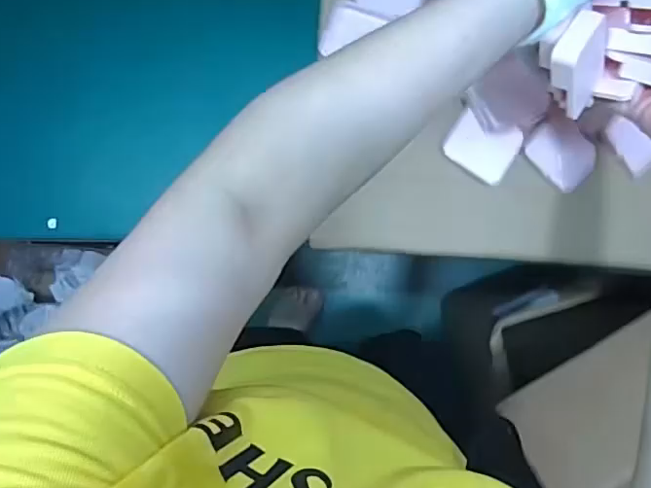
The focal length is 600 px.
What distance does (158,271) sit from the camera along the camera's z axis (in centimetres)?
24.2

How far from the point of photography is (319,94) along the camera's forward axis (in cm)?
28.0

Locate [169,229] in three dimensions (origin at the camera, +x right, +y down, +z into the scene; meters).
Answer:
(-0.066, -0.007, 0.251)

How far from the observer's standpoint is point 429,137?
1.724 ft

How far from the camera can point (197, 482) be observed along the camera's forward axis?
19.1 centimetres

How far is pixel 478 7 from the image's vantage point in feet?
1.012

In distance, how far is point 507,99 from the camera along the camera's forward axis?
52.3 centimetres

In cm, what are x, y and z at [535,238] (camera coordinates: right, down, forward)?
(19.5, -0.8, 53.7)

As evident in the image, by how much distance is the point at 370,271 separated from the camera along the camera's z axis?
128.9 centimetres

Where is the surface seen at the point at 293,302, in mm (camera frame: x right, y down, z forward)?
(-66, 122, 1257)

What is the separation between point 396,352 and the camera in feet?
2.952

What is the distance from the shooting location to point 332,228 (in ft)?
1.757
